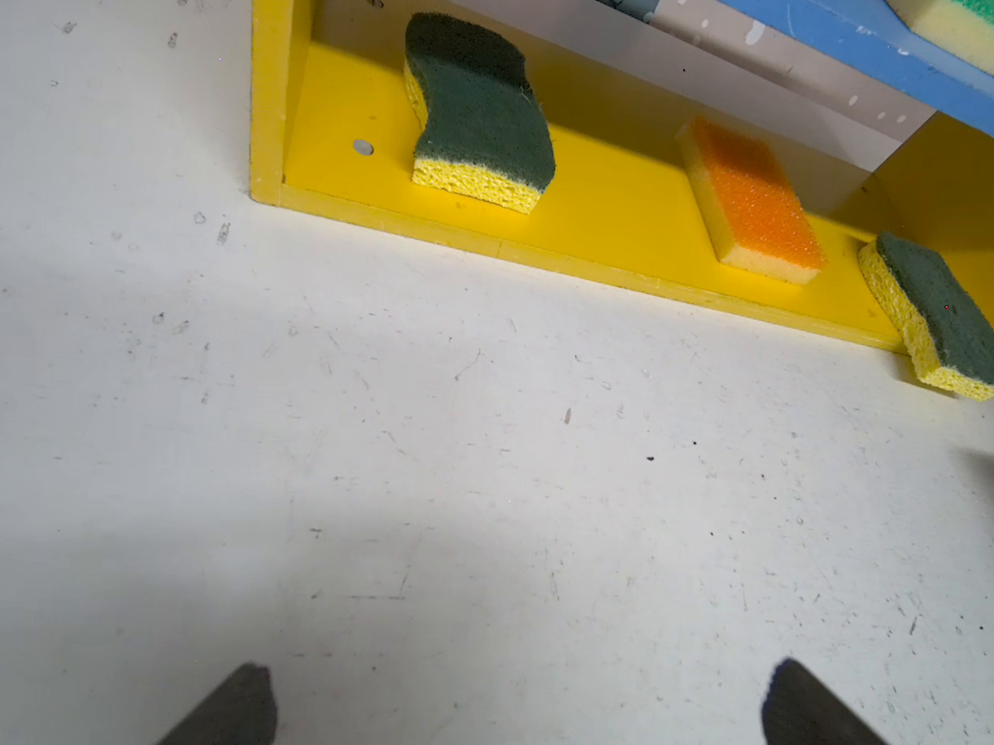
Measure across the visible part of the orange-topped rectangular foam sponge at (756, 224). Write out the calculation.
Actual span ≈ 11.5 cm
Edges: (713, 124), (780, 279)
Span in pixels = √((780 − 713)² + (279 − 124)²) = 169 px
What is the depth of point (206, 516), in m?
0.17
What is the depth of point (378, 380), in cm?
21.5
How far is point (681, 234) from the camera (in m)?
0.33
